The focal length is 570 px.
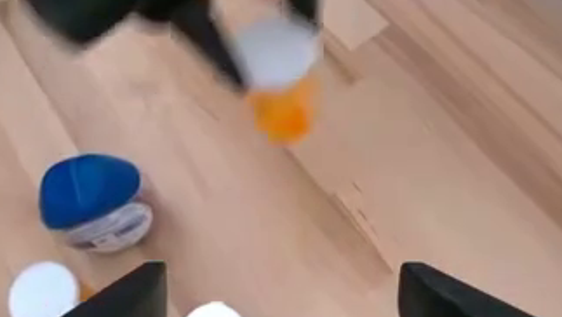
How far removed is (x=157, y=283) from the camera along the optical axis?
0.093 m

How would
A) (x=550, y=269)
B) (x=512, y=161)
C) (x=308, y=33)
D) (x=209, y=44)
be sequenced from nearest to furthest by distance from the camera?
(x=209, y=44) → (x=308, y=33) → (x=550, y=269) → (x=512, y=161)

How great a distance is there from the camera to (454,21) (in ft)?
1.600

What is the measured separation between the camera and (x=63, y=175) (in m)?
0.341

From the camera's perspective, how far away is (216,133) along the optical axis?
18.10 inches

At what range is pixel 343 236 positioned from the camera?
0.414 m

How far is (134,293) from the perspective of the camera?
0.283 ft

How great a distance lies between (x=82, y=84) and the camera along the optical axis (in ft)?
1.613

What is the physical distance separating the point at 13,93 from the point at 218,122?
0.636 feet

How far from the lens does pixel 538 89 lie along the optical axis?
454 mm

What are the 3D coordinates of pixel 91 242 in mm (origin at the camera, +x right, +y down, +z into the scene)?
(-134, 59, 386)

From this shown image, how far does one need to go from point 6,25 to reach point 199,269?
316mm

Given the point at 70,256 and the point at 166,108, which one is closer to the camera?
the point at 70,256

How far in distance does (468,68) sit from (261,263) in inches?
8.95

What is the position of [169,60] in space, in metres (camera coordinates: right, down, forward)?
(-0.099, -0.086, 0.495)

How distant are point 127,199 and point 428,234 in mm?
212

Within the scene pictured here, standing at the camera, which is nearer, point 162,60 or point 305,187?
point 305,187

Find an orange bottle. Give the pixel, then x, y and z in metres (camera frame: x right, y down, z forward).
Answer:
(281, 82), at (-0.001, -0.038, 0.290)
